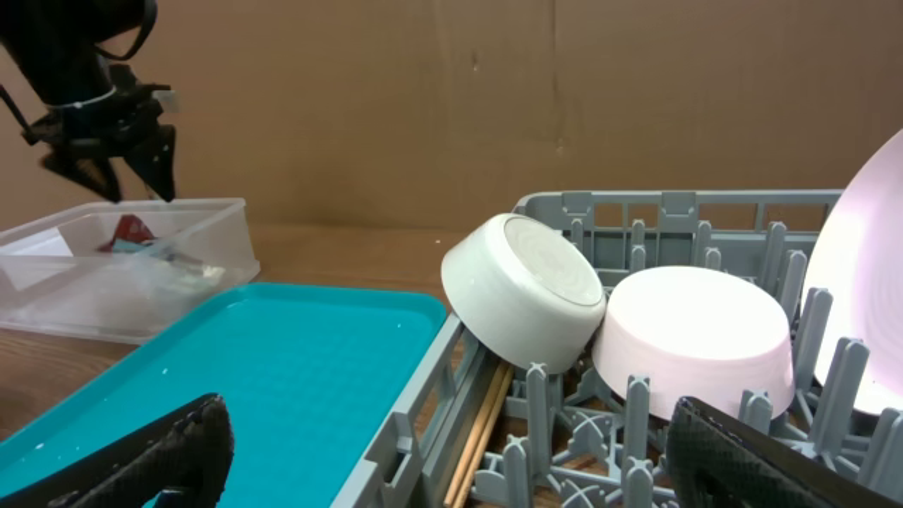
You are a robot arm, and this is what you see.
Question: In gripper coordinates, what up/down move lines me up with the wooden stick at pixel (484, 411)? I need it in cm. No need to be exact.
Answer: down 15 centimeters

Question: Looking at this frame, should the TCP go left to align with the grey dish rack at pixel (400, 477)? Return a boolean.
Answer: true

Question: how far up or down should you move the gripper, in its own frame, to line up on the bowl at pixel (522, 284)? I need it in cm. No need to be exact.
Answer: down 6 centimeters

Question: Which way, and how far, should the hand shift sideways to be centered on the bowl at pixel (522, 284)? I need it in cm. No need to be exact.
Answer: right 4 centimeters

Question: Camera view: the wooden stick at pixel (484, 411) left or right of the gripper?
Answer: right

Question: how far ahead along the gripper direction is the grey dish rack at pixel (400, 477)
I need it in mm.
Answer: 75 millimeters

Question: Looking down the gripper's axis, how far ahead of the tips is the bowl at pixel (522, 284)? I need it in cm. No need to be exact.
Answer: 16 centimeters

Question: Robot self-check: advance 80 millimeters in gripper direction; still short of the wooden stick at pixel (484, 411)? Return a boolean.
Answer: true

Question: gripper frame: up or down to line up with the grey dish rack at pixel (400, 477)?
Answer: down

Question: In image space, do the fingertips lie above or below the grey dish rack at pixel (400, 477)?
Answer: above

